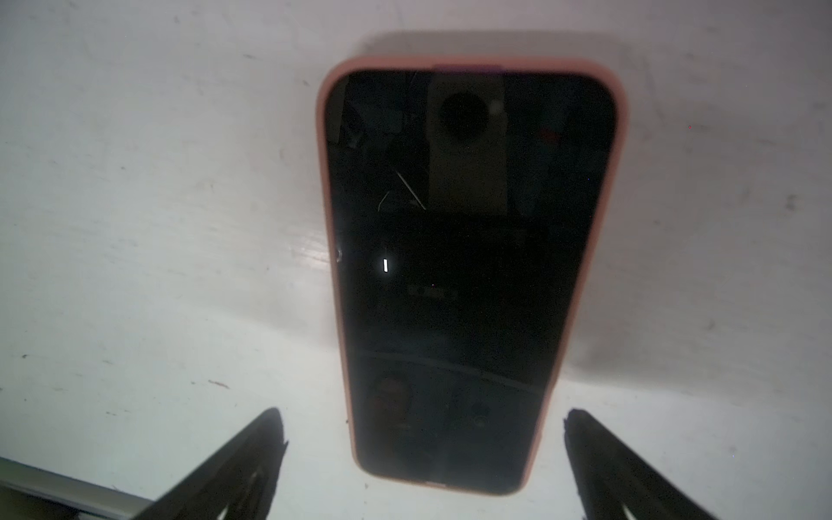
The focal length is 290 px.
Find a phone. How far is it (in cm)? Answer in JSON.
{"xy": [469, 150], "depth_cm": 7.8}
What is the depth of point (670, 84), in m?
0.073
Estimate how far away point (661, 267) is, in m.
0.091
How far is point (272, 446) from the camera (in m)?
0.089
